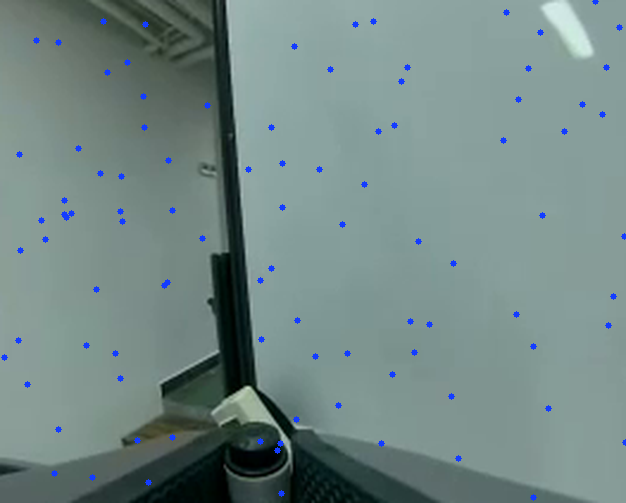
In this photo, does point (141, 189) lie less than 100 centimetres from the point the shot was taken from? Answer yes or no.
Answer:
no
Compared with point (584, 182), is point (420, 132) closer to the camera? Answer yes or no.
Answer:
no
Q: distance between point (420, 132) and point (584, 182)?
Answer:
approx. 10.9 centimetres
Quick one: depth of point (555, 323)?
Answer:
approx. 20.3 centimetres
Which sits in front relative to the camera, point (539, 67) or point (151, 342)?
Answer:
point (539, 67)
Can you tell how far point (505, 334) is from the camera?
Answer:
approx. 22.1 centimetres
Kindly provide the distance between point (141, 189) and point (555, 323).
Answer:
approx. 209.7 centimetres
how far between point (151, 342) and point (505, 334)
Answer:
approx. 202.1 centimetres
